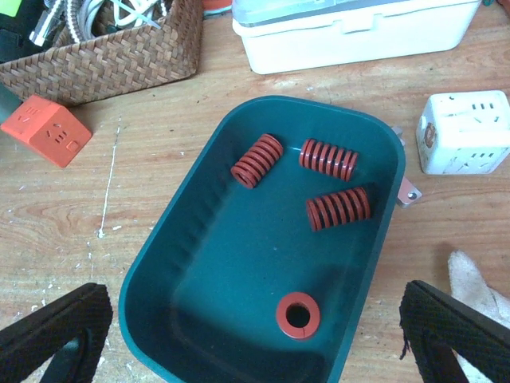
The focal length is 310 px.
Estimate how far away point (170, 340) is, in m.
0.252
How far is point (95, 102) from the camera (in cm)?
44.4
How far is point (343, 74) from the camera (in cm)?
37.8
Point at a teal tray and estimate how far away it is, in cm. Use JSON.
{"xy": [159, 264], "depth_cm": 25.7}
